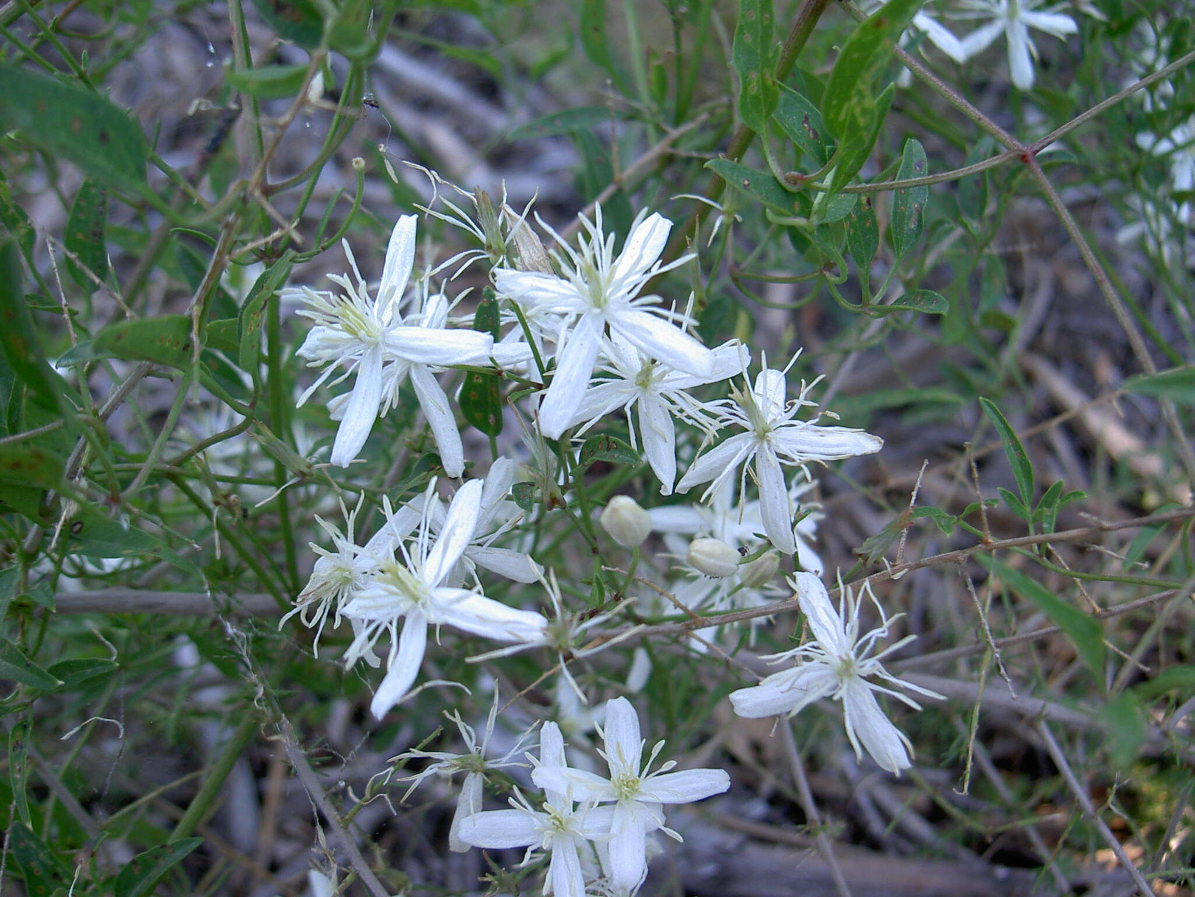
Taking depth into account, the narrow white petal at (570, 377) and the small green leaflet at (909, 200) are 7.4 cm apart.
The distance of the green leaf at (484, 383) from the white clematis flower at (385, 350) is about 1.9 cm.
The distance from the camera to the green leaf at (484, 383) comes out to 21.6 cm.
The z-distance from the camera to the narrow white petal at (570, 377) is 19.0 cm.
The 3D distance between the spot at pixel (737, 527) and the spot at pixel (483, 616) comes to 9.5 cm.
Depth-wise, of the spot at pixel (737, 527) and the spot at pixel (483, 616), the nearer is the spot at pixel (483, 616).
Seen from the camera, the white clematis flower at (385, 350) lies at a depth of 20.8 cm.
The 3D distance between the spot at pixel (70, 115) and the spot at pixel (666, 85) comes to 16.0 cm.
